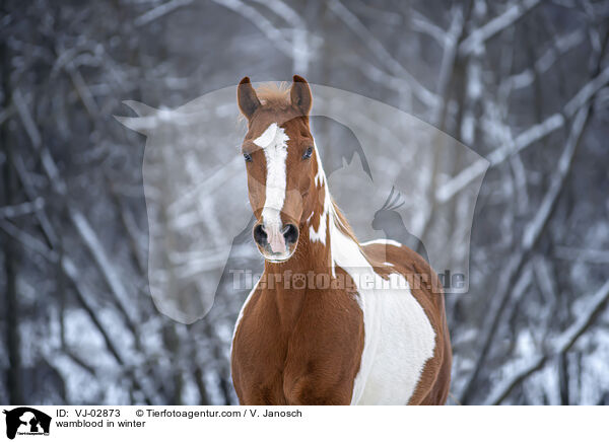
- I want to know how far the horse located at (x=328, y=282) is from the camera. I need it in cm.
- The depth is 253.9 centimetres.
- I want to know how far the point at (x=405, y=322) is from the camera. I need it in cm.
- About 280.8 centimetres.
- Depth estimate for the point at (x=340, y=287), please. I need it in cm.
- Maybe 255.2 centimetres.
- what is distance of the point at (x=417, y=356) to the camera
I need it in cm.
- I'd estimate 279.6 centimetres.
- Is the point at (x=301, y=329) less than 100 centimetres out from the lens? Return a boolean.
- false
